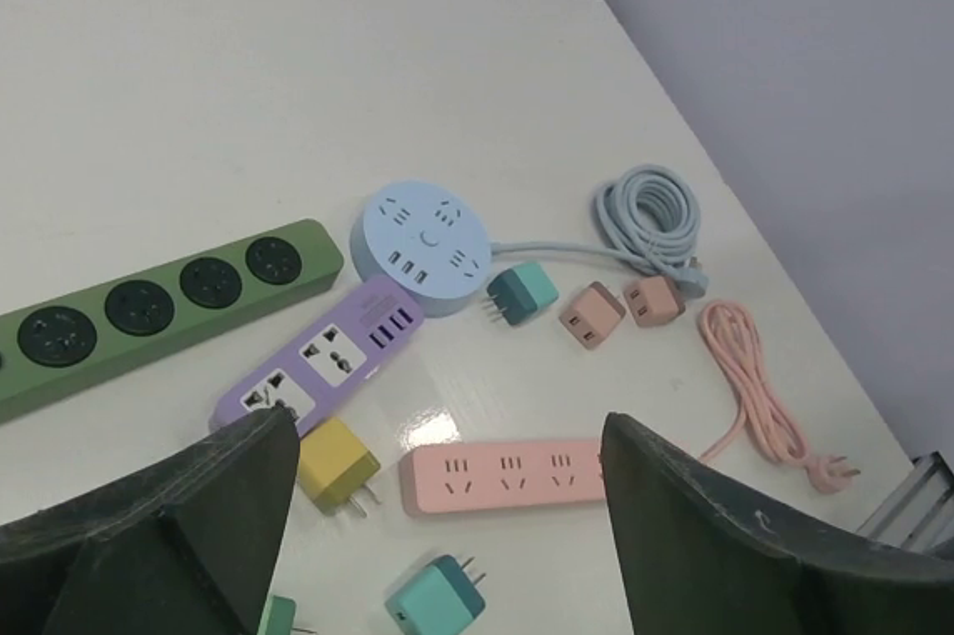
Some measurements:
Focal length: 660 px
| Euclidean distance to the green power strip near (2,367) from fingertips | 29.5cm |
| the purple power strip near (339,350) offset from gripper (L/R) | left 8.1cm |
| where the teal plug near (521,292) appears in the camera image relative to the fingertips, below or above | above |
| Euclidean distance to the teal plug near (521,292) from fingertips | 38.3cm |
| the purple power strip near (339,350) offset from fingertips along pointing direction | 18.2cm |
